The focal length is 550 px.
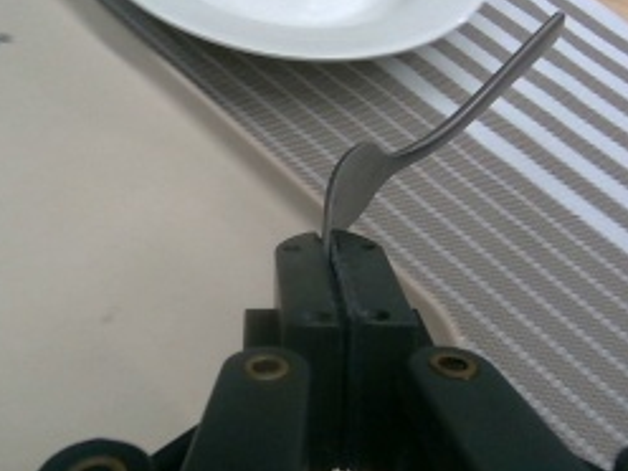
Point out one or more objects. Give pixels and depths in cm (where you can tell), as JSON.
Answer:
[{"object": "metal fork", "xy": [434, 140]}, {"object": "striped placemat", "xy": [598, 183], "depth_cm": 26.7}]

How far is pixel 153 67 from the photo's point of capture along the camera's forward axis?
0.242m

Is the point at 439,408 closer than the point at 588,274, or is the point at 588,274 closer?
the point at 439,408

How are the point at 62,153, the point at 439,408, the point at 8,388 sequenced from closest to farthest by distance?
the point at 439,408 < the point at 8,388 < the point at 62,153

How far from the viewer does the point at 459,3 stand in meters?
0.270

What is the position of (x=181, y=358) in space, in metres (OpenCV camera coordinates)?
(-0.046, 0.043, 0.187)

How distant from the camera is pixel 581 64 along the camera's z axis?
12.11 inches

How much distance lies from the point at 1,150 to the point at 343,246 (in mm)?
171

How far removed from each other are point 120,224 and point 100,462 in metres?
0.163

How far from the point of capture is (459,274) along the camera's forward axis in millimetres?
228

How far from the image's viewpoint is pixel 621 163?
276 millimetres

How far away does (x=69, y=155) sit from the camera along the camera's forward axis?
0.219 metres

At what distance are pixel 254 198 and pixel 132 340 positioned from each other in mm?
74

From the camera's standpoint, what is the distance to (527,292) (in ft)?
0.755

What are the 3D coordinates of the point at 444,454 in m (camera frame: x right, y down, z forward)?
(0.014, 0.024, 0.062)

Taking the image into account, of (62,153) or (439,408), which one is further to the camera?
(62,153)

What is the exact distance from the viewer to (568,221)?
0.252 meters

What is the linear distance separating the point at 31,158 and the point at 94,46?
6.7cm
